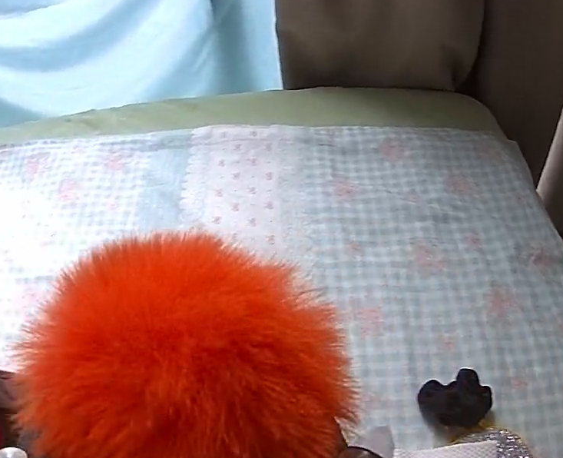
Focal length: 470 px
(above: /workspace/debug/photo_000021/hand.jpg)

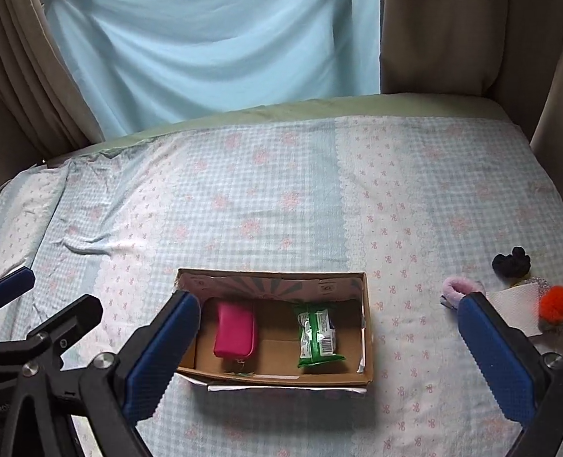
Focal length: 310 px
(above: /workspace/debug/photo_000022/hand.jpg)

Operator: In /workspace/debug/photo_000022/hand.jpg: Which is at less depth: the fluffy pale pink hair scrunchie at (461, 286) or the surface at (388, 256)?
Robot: the fluffy pale pink hair scrunchie at (461, 286)
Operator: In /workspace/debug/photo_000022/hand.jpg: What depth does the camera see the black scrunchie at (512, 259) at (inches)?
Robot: 17.1 in
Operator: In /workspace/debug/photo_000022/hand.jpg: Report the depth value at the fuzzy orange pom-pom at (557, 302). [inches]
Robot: 13.3 in
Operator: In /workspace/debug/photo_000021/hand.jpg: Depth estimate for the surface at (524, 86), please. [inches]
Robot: 31.0 in
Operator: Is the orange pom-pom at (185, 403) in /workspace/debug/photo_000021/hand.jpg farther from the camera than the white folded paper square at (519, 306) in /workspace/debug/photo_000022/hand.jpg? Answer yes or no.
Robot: no
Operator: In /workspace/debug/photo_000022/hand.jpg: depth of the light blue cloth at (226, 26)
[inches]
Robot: 34.6 in
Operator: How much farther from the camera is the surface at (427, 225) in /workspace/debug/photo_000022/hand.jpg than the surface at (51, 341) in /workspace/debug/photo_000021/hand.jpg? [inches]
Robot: 19.0 in
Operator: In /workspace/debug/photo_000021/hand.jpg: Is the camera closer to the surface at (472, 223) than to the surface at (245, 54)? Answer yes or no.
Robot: yes
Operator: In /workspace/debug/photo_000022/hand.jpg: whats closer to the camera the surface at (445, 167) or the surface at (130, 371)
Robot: the surface at (130, 371)
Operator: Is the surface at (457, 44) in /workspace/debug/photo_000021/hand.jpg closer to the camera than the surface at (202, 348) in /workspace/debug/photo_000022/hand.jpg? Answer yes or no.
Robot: no
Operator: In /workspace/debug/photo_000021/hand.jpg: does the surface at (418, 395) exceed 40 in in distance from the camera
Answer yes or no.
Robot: no
